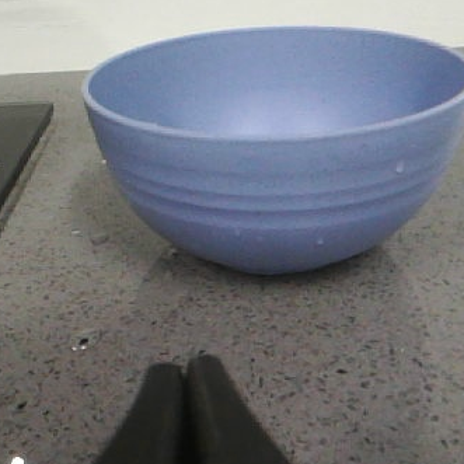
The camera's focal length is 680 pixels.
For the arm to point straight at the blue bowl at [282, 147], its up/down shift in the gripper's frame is 2.1cm up.
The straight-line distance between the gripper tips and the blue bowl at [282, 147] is 10.4cm.
